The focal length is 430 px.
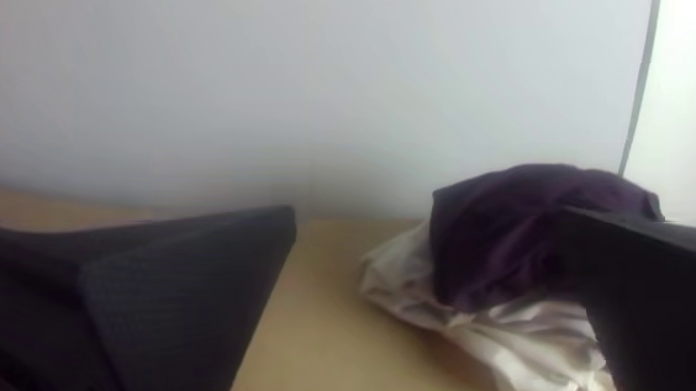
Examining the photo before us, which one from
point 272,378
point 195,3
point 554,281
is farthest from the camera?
point 195,3

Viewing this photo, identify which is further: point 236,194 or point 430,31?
point 236,194

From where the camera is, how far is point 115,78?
641 millimetres

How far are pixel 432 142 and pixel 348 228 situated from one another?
0.708ft

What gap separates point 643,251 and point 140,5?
2.364ft

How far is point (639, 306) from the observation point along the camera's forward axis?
0.064 meters

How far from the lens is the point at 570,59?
2.035 ft

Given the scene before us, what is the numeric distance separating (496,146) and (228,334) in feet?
2.260

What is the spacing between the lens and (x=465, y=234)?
367 millimetres

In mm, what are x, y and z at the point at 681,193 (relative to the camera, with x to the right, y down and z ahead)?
(766, 33, 769)

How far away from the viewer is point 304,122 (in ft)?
2.238

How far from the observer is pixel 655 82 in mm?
635

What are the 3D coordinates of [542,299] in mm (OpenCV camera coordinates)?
(160, 95, 330)

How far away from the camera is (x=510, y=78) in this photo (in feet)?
2.100

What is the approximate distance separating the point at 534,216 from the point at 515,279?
0.187 feet

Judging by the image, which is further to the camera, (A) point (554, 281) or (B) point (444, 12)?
(B) point (444, 12)

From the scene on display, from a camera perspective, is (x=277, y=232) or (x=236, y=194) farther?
(x=236, y=194)

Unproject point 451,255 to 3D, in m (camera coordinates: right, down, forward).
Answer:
(0.088, 0.055, 0.364)

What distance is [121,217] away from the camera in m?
0.601

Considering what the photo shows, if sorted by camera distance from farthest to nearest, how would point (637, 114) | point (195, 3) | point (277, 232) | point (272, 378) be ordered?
1. point (637, 114)
2. point (195, 3)
3. point (272, 378)
4. point (277, 232)

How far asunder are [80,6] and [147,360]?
752 mm

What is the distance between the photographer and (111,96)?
2.158ft

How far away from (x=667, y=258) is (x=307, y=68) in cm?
62.7
